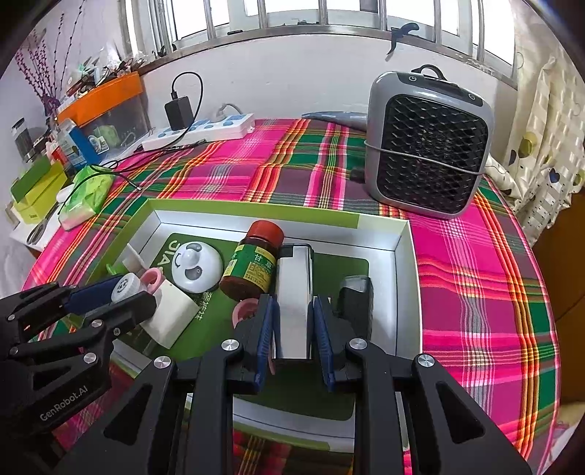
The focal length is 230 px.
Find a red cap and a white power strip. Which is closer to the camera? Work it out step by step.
Red cap: at (265, 230), depth ≈ 15.6 cm
White power strip: at (236, 126), depth ≈ 33.5 cm
Comparison: 15.6 < 33.5
Answer: red cap
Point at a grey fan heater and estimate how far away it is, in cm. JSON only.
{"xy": [429, 127], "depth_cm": 13.2}
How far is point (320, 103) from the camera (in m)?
0.463
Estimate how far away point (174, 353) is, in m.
0.127
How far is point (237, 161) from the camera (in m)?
0.292
